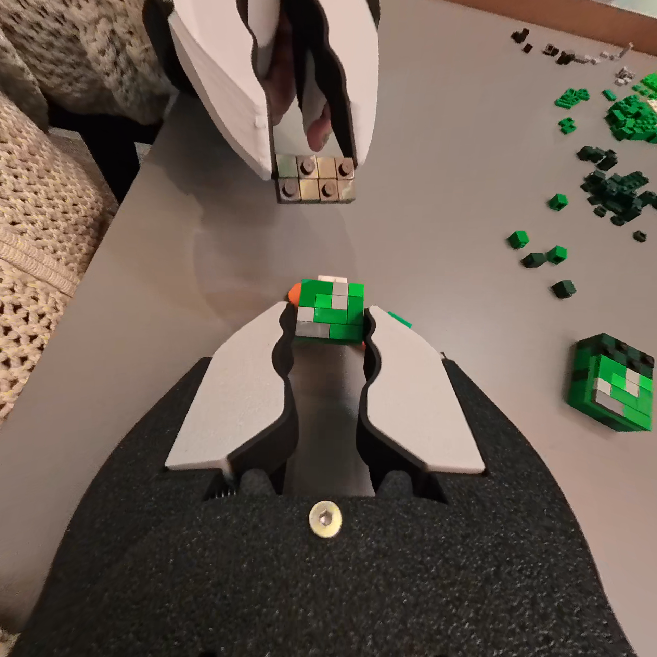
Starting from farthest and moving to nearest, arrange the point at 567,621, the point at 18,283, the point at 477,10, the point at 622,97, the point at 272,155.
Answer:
the point at 477,10 > the point at 622,97 > the point at 18,283 > the point at 272,155 > the point at 567,621

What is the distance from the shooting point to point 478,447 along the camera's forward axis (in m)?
0.066

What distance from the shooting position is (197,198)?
0.610 ft

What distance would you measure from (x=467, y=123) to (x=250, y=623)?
35.3cm

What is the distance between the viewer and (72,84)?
220mm

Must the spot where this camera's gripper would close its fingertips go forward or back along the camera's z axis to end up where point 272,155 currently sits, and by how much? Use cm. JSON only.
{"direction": "back", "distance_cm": 4.2}

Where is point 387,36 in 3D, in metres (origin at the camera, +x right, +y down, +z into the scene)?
(0.064, -0.316, 0.299)

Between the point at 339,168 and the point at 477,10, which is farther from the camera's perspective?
the point at 477,10

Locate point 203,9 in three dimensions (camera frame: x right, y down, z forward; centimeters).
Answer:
(-4.2, -10.7, 9.2)

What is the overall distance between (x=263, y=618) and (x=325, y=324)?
10.1 centimetres

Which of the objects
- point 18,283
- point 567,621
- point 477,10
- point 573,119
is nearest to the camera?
point 567,621

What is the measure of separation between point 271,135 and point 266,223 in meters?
0.087

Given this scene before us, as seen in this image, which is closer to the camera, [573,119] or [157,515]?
[157,515]

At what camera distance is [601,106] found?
0.306 meters

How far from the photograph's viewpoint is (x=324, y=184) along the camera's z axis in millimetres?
109

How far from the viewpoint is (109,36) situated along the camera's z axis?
7.40 inches

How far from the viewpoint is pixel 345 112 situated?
4.20 inches

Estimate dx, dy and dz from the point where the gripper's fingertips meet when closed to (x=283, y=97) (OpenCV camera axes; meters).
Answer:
(-0.026, -0.125, 0.017)

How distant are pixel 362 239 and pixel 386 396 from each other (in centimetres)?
14.1

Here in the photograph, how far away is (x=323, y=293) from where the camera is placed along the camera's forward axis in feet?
0.444

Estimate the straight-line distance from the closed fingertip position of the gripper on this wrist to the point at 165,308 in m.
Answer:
0.093

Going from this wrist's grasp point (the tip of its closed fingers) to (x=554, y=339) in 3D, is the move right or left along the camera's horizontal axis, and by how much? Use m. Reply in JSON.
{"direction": "right", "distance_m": 0.150}

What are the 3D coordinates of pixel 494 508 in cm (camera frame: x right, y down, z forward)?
(3.3, 3.6, 5.5)

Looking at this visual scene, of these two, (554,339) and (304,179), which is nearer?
(304,179)

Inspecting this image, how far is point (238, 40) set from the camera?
0.095 metres

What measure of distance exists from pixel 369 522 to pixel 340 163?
4.64 inches

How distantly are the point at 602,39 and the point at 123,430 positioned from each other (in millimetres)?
676
